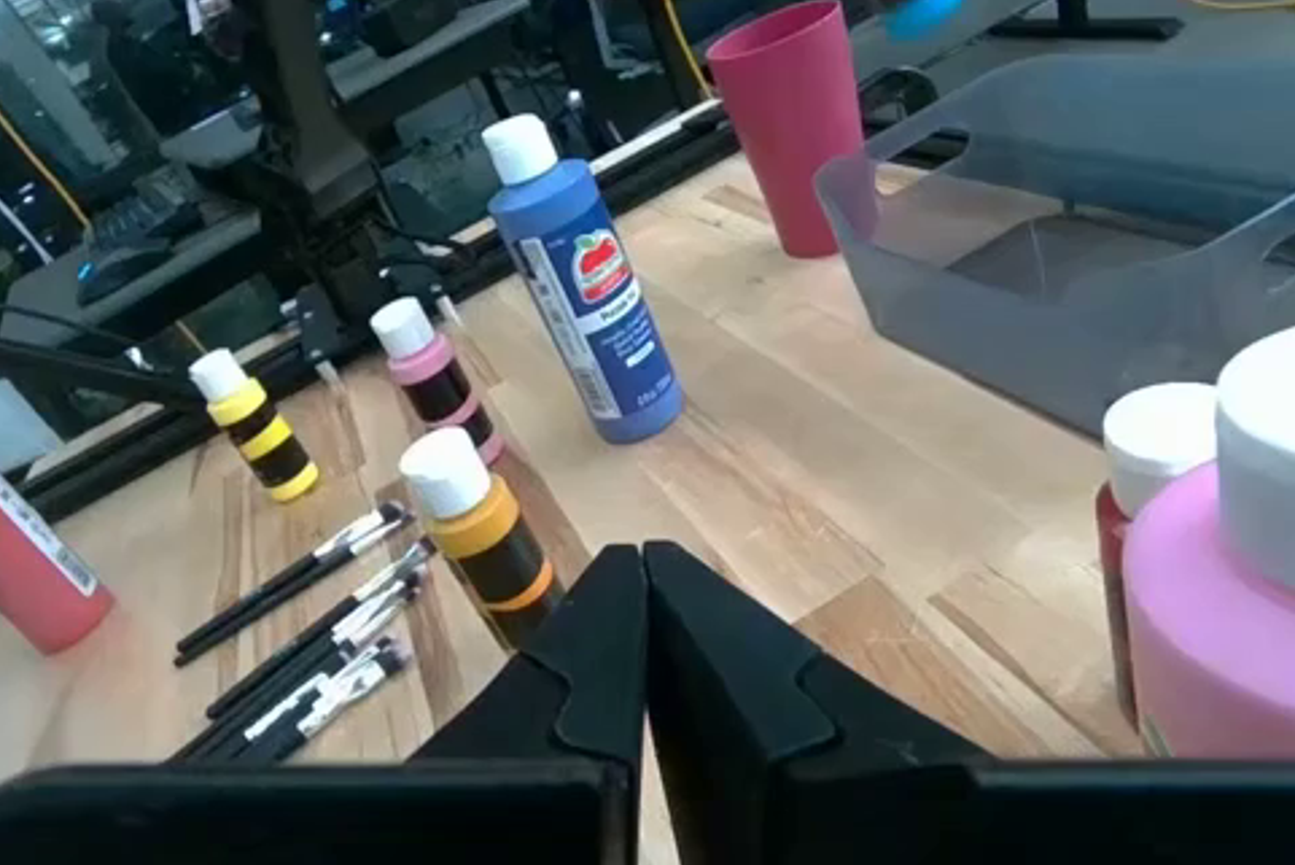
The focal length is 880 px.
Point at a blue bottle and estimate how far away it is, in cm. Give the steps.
Position in the image: (547, 208)
Endpoints: (509, 121), (646, 434)
Span in the image = √((646 - 509)² + (434 - 121)²) = 342 px
Actual span ≈ 16.4 cm
Distance = focal length × actual span / span in the image = 880 × 16.4 / 342 = 42.2 cm
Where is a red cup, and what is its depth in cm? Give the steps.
Position in the image: (782, 57)
Endpoints: (746, 154), (857, 112)
Span in the image = √((857 - 746)² + (154 - 112)²) = 119 px
Actual span ≈ 6.4 cm
Distance = focal length × actual span / span in the image = 880 × 6.4 / 119 = 47.3 cm
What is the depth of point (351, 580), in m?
0.45
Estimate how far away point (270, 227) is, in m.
0.68
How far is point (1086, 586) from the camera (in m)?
0.28
